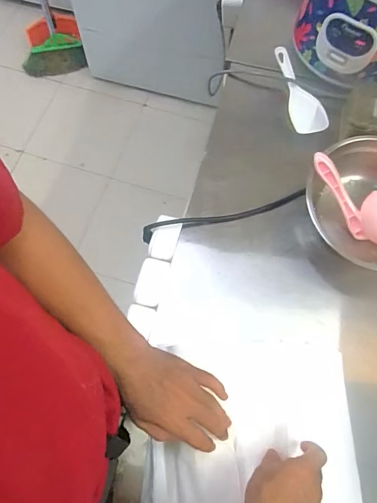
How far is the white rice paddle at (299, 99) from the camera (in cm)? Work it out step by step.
Opposite edges: (280, 46), (314, 133)
Physical size ≈ 18.3 cm
Size in the image = √((314 - 280)² + (133 - 46)²) = 93 px
Focal length ≈ 390 px
Distance = focal length · physical size / size in the image = 390 · 18.3 / 93 = 76.7 cm
